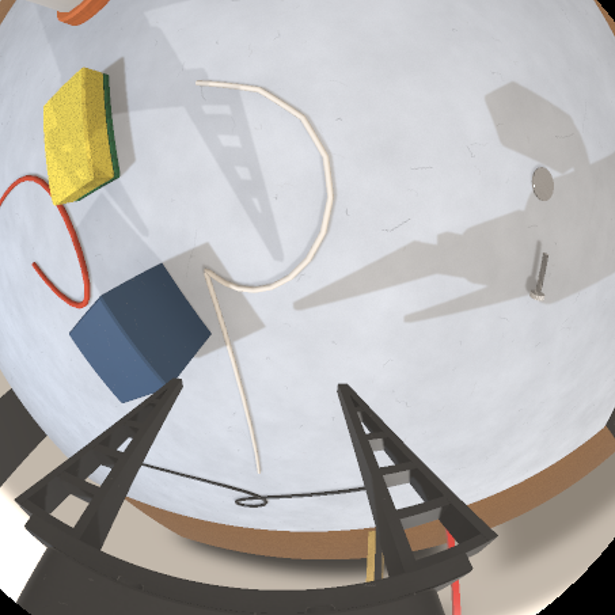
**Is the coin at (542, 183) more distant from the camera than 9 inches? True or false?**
false

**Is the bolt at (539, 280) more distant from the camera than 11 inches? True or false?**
false

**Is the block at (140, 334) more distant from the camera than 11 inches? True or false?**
false

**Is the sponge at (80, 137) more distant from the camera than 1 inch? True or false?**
true

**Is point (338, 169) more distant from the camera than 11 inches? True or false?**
false

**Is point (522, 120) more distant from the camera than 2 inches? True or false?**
true

